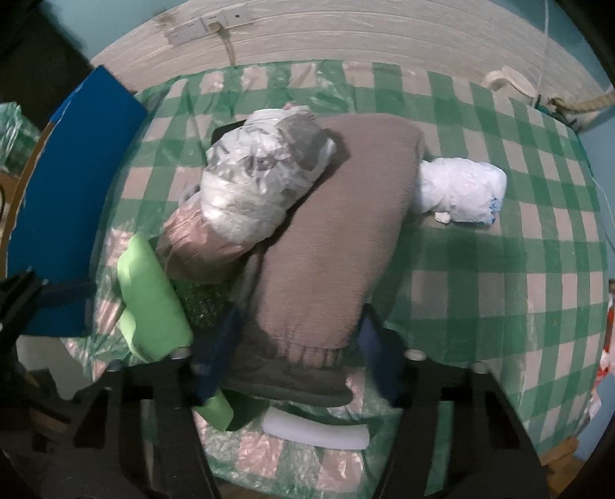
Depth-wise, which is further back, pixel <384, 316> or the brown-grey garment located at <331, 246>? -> Pixel <384, 316>
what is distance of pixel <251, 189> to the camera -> 10.6 cm
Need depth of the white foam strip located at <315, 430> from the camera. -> 11.7 cm
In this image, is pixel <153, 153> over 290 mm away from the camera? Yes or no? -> No
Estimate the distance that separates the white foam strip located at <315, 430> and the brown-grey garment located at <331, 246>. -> 11.6 cm
